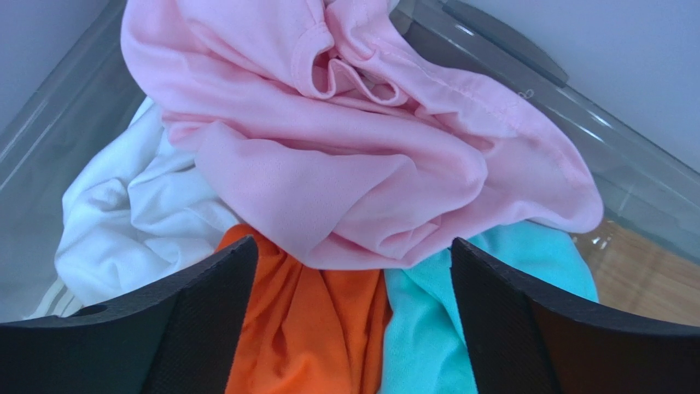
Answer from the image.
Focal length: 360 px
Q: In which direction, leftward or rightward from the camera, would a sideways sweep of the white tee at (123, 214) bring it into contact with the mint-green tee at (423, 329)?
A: rightward
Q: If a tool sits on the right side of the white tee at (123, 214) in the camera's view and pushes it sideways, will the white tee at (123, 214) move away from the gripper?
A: yes
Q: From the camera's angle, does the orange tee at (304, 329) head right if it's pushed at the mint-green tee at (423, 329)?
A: yes
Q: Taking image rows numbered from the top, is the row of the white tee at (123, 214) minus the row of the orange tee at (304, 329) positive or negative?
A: negative
